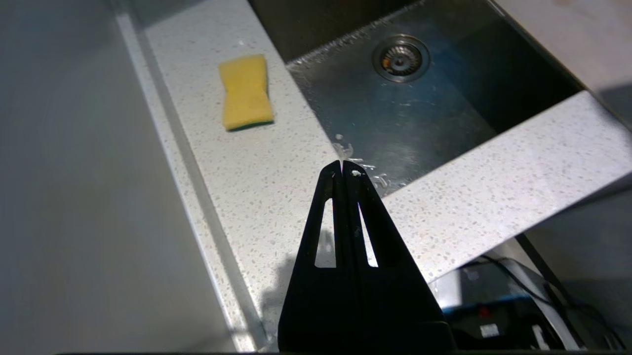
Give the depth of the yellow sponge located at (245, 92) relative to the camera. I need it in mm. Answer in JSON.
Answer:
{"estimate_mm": 396}
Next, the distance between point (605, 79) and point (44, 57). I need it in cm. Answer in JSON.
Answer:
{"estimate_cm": 64.7}
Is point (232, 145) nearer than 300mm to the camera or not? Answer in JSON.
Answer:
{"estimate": false}
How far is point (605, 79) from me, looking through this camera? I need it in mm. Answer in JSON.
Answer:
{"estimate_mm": 374}
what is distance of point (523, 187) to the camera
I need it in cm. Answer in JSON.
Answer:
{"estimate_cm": 34.4}
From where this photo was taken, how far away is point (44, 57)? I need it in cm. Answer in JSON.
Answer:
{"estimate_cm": 36.2}
